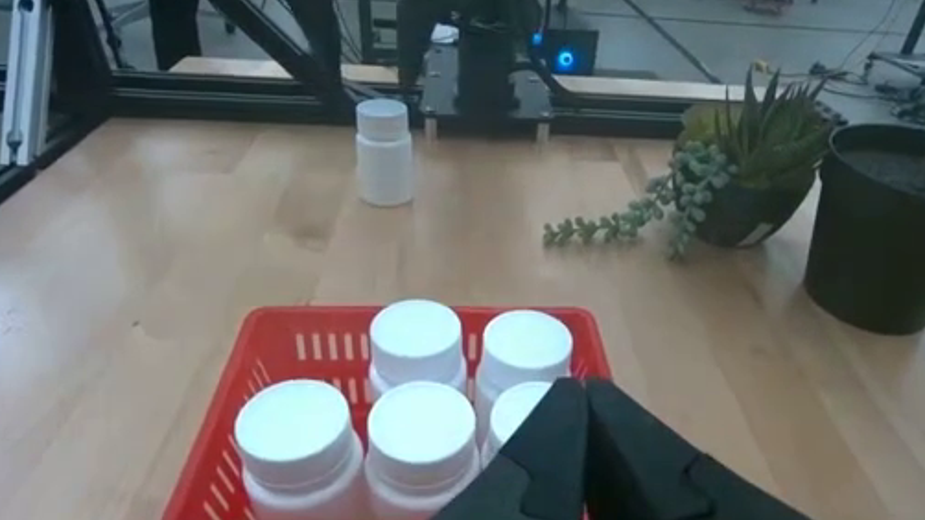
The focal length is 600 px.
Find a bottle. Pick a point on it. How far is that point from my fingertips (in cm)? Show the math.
Where the fingertips would meet: pixel (585, 415), depth ≈ 10.9 cm
Bottle: pixel (424, 454), depth ≈ 19.5 cm
Ahead = object depth − fingertip depth = 19.5 − 10.9 = 8.6 cm
Right of the fingertips ≈ -4.4 cm
Down from the fingertips ≈ 2.8 cm
Straight-line distance = √(ahead² + right² + down²) = √(8.6² + (-4.4)² + 2.8²) = 10.1 cm
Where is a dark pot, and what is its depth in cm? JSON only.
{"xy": [747, 212], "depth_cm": 41.2}
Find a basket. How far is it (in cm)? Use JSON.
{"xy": [301, 342], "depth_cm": 27.0}
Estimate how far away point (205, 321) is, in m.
0.338
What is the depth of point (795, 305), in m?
0.397
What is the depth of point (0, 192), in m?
0.428
